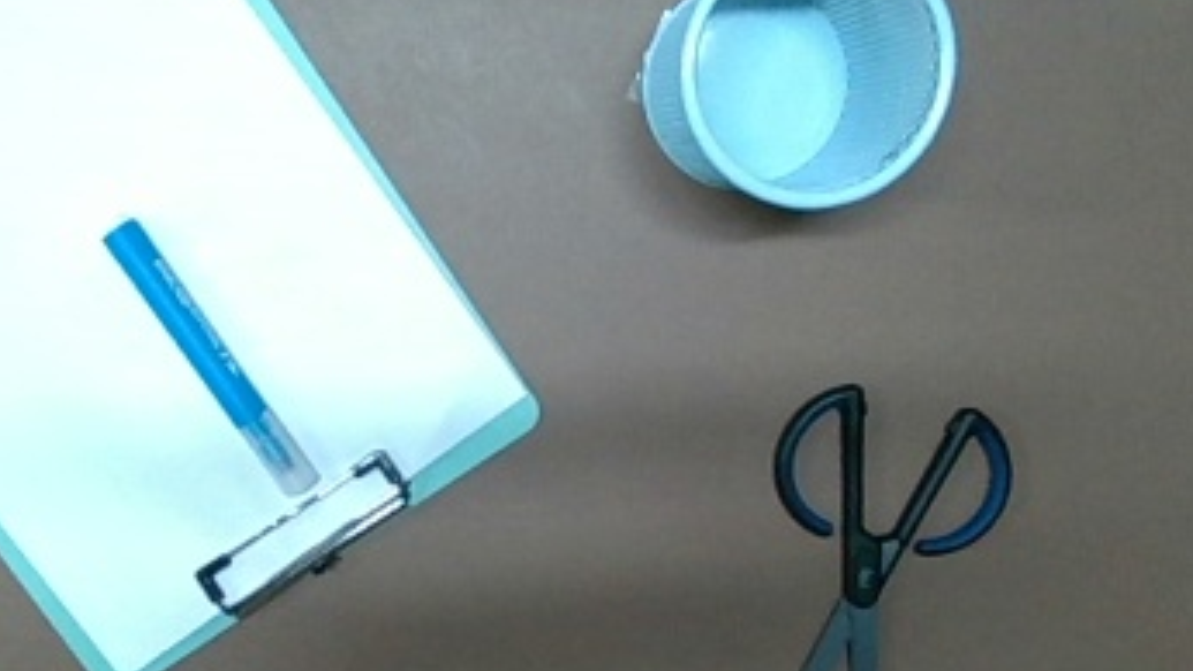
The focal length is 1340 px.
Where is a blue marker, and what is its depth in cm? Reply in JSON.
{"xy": [136, 250], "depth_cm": 52.6}
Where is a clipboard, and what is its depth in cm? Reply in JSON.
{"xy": [36, 60], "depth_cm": 52.5}
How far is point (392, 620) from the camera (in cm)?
56.8
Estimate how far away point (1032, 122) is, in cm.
53.0
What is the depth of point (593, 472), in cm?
55.6
